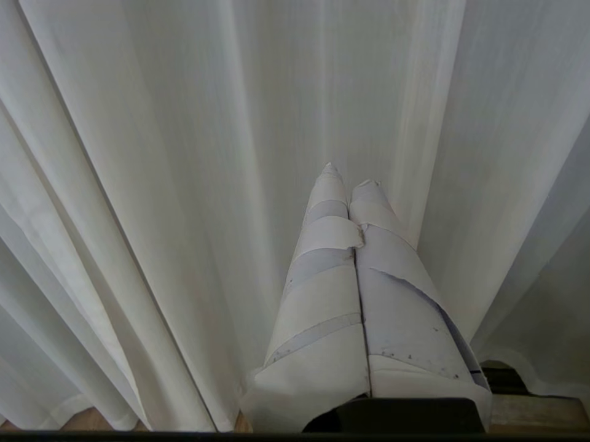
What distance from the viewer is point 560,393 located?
0.947 m

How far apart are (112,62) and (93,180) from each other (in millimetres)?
145

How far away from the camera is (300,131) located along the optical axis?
20.85 inches

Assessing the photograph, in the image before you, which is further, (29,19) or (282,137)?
(282,137)

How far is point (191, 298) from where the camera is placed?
69.4 centimetres

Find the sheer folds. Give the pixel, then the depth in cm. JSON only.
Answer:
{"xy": [165, 183], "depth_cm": 55.5}

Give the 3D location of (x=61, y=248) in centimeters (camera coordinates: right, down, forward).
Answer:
(-30.9, 3.7, 54.2)

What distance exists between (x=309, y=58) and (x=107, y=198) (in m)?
0.311

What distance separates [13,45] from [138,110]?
0.128 metres

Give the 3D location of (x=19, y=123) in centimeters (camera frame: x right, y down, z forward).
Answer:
(-29.8, -10.5, 44.5)

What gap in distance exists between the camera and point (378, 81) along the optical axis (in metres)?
0.476

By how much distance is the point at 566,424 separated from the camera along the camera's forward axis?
90.2cm

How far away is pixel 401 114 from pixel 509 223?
0.250 metres

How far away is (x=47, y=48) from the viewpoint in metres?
0.406

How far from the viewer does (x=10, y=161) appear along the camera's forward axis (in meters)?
0.463

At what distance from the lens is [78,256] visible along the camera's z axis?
0.554m
